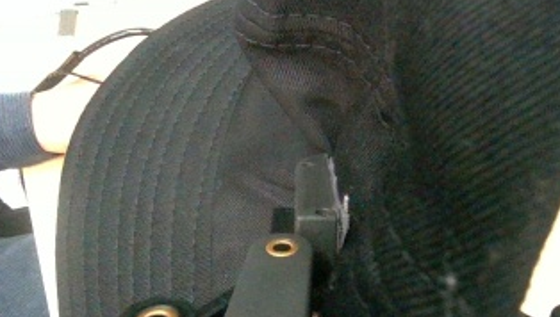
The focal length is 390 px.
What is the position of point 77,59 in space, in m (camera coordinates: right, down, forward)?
(-0.190, -0.093, 0.373)

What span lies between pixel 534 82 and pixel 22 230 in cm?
60.9

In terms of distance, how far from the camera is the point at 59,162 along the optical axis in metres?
0.427

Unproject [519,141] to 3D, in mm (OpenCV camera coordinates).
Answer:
(29, -2, 46)

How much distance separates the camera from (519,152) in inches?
1.81

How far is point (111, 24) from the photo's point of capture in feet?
1.693

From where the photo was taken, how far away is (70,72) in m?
0.382

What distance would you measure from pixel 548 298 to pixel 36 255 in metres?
0.551

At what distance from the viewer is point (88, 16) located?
1.706 feet

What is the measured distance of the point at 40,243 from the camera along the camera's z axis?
0.393 metres

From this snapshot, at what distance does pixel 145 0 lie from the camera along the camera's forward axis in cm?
53.6

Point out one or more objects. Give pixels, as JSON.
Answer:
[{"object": "black hat", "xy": [471, 136]}]

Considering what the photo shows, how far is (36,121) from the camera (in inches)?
14.53
